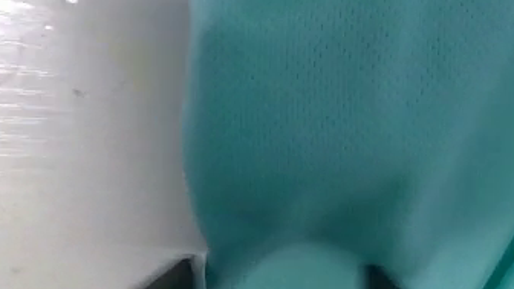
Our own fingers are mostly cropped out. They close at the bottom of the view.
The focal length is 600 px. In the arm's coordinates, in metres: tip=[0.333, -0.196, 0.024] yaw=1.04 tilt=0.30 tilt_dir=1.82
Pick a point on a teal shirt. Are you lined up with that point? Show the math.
Teal shirt: at (427, 35)
Spot straight below the gripper: (271, 250)
Error right in the picture ≈ 0.035 m
Error up in the picture ≈ 0.057 m
Picture right, in the arm's axes = (cos(yaw), sin(yaw)) = (cos(1.04), sin(1.04)) = (0.506, 0.862)
Picture up, in the arm's axes = (-sin(yaw), cos(yaw)) = (-0.862, 0.506)
Move = error right * picture right + error up * picture up = 0.035 * (0.506, 0.862) + 0.057 * (-0.862, 0.506) = (-0.031, 0.059) m
Goal = tip + move = (0.333, -0.196) + (-0.031, 0.059) = (0.302, -0.137) m
Distance to move = sqrt((-0.031)^2 + 0.059^2) = 0.067 m
Lined up (within 0.02 m)? 0.067 >= 0.02, so no
